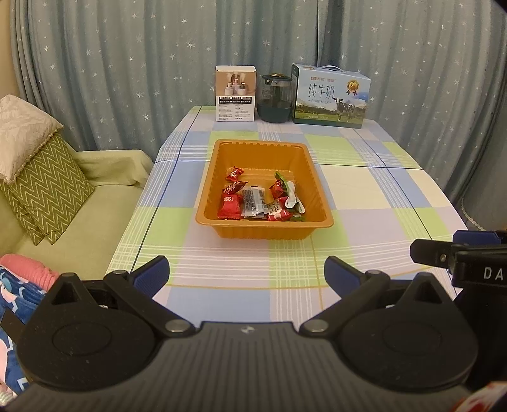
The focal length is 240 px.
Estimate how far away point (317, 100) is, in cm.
74.6
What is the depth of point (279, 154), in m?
0.551
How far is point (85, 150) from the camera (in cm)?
110.1
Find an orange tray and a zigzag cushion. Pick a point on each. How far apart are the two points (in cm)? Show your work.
Orange tray: at (259, 159), depth ≈ 55.8 cm
Zigzag cushion: at (51, 188), depth ≈ 74.6 cm
Difference across the image ≈ 85.7 cm
Depth difference = 74.6 − 55.8 = 18.8 cm
Straight-line distance = √(difference across the image² + depth difference²) = √(85.7² + 18.8²) = 87.7 cm
